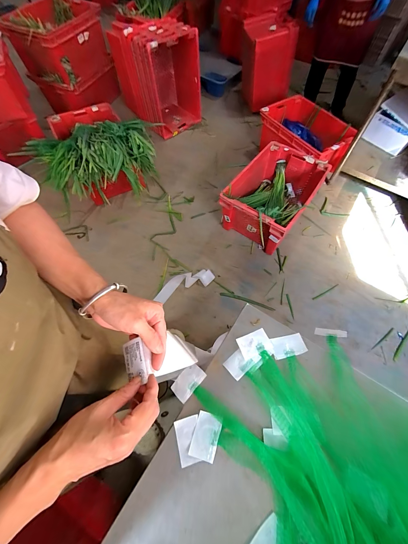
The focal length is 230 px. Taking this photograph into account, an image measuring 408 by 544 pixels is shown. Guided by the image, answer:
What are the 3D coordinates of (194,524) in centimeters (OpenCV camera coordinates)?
(-1.2, 35.5, 34.1)

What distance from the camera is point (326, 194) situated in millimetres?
1734

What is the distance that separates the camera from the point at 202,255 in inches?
57.95

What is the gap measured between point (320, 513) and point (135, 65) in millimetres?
2312

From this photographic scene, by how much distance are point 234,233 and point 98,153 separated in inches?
35.56

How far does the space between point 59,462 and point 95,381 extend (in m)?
0.098

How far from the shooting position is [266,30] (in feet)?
6.285

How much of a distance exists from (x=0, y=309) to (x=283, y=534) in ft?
1.466

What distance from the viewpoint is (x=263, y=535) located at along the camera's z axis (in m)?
0.326

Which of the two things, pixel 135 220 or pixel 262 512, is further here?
pixel 135 220

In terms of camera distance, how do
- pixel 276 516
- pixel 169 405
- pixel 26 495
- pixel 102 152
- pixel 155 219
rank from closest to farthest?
pixel 26 495
pixel 276 516
pixel 169 405
pixel 102 152
pixel 155 219

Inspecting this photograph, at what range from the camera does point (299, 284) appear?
1.359m

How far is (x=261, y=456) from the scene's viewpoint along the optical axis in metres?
0.343

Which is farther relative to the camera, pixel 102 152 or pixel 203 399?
pixel 102 152

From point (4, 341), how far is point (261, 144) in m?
2.075

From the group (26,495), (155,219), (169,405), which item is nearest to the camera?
(26,495)

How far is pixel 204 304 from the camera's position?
1333 millimetres

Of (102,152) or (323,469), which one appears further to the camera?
(102,152)

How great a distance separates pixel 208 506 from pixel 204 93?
2.921m

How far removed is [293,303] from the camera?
132.2 cm

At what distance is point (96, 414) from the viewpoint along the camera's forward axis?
26.3cm

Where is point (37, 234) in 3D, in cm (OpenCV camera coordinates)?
(-21.3, -5.0, 30.4)

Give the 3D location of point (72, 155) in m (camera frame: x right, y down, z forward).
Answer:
(-0.699, -0.626, 1.234)
